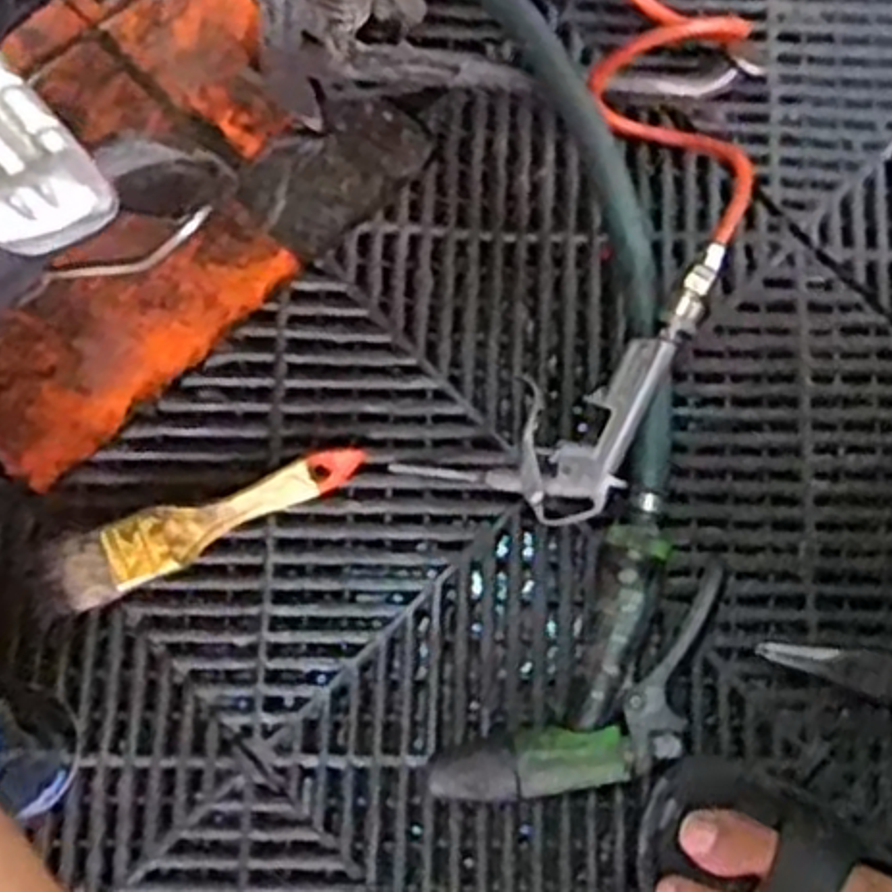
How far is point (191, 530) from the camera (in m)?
0.653
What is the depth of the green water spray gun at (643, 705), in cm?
63.7
